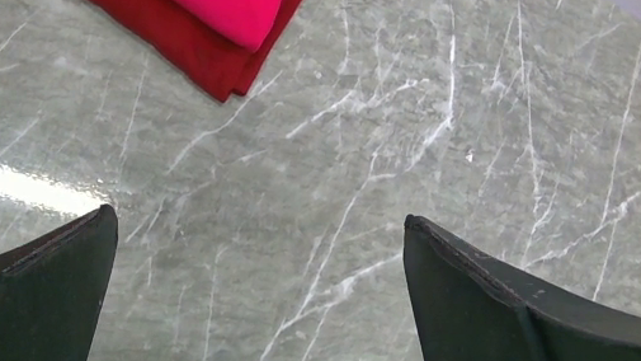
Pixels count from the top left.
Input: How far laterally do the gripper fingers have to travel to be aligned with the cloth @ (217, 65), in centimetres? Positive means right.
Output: -4.3
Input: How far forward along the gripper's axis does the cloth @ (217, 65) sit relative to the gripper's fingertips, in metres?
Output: 0.212
